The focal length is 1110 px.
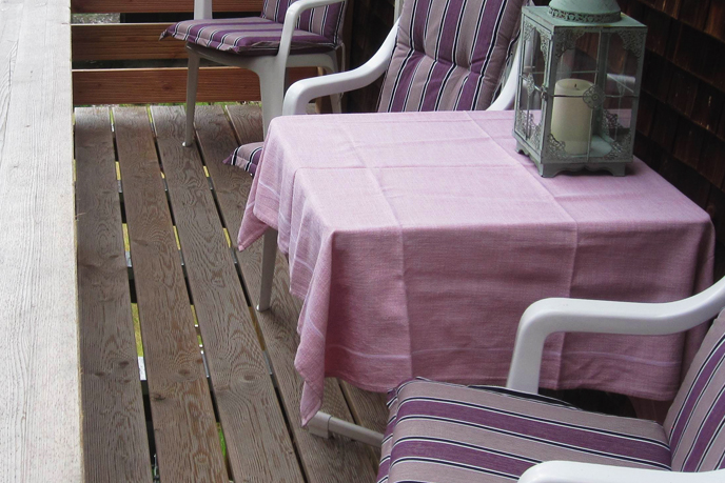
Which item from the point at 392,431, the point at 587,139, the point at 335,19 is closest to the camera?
the point at 392,431

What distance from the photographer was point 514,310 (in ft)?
6.50

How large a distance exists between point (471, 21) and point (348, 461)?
1.20 meters

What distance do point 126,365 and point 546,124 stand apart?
1.23 metres

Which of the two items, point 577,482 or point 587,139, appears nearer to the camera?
point 577,482

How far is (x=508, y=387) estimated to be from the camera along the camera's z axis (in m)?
1.87

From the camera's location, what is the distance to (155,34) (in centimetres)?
496

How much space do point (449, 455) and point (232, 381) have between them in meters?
1.18

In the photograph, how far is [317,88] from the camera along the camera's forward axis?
311cm

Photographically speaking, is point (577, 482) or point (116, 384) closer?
point (577, 482)

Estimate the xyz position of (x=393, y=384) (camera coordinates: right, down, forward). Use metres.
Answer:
(0.05, 0.25, 1.97)

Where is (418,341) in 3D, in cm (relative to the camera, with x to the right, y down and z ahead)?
(10, 17, 196)

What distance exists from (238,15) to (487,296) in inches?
152

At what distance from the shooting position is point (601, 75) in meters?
2.12

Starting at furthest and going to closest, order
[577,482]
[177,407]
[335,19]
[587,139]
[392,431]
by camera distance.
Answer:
1. [335,19]
2. [177,407]
3. [587,139]
4. [392,431]
5. [577,482]

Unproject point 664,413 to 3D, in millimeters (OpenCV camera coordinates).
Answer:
(540, 307, 2083)

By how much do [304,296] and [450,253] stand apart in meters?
0.30

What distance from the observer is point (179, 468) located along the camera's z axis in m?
2.34

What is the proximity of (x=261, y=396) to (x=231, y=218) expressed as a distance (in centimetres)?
119

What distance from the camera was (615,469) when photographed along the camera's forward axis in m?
1.41

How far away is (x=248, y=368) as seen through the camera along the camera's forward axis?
2.76 m

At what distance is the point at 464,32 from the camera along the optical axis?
2.95 m
